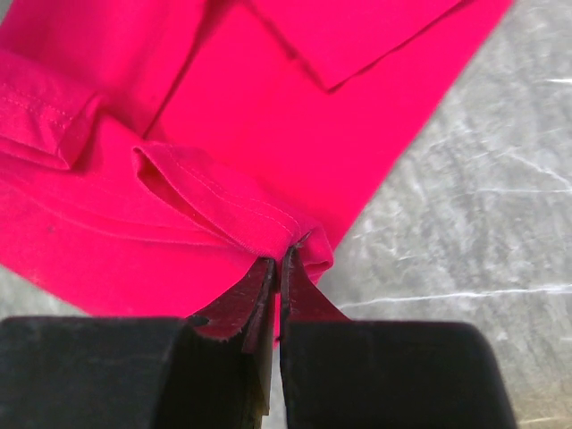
Prompt: Range to the point at (x=172, y=302)? In centimetres, please. Reply in plain English.
Response: Estimated at 23.3 centimeters.

Prompt: Range to the point at (x=114, y=307)? In centimetres, please. Reply in plain English.
Response: Estimated at 23.4 centimeters.

Prompt: Range to the point at (x=230, y=71)? In centimetres, please. Reply in plain English.
Response: Estimated at 21.5 centimeters.

Prompt: Range to the point at (x=500, y=121)? In centimetres, please. Reply in plain English.
Response: Estimated at 23.5 centimeters.

Prompt: Range to the point at (x=15, y=220)? In centimetres, please. Reply in plain English.
Response: Estimated at 22.5 centimeters.

Prompt: Range to the point at (x=296, y=198)? In centimetres, please. Reply in plain English.
Response: Estimated at 23.1 centimeters.

Prompt: What depth does the camera see the point at (x=174, y=359) at? In centimetres, please. Reply in plain English.
Response: 3.3 centimeters or so.

Prompt: how far is the point at (x=174, y=359) from the point at (x=230, y=71) in real life
In centimetres, please. Reply in plain English.
Response: Around 20.9 centimeters, point to point.

